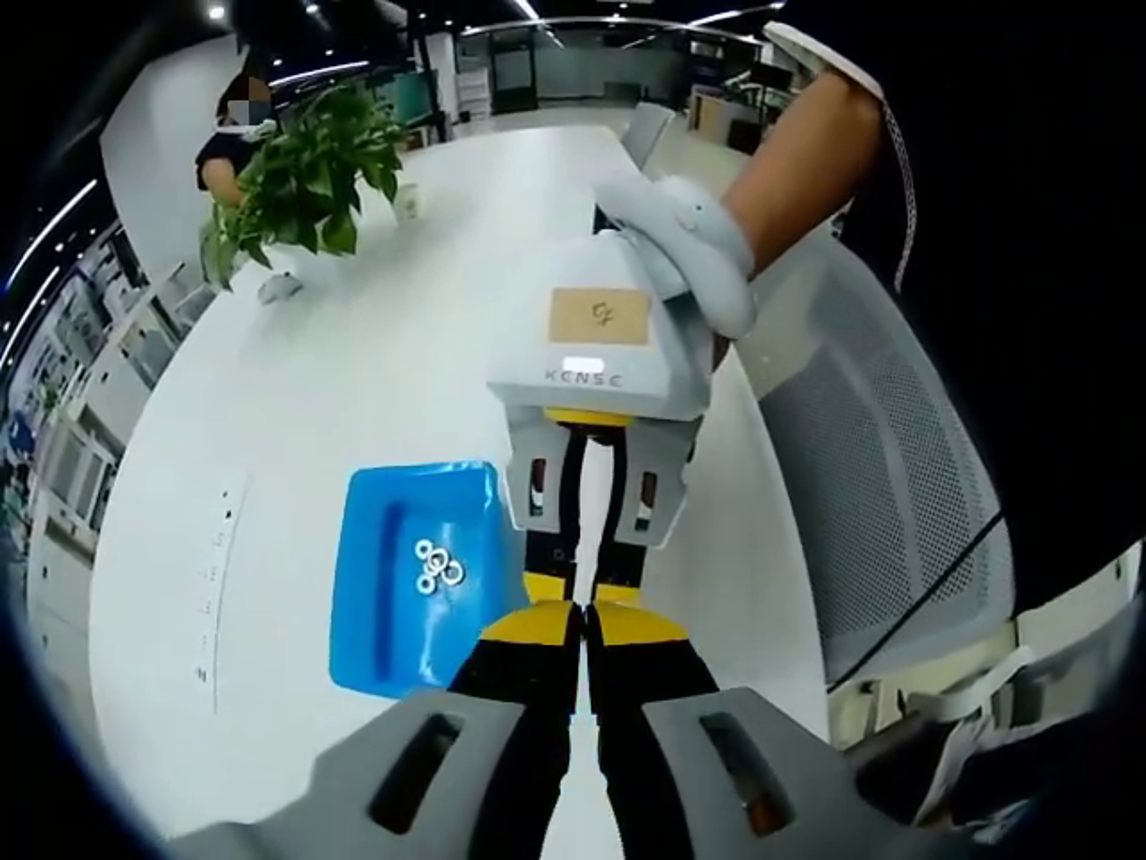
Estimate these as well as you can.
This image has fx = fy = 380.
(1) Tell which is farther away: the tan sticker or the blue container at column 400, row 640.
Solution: the blue container
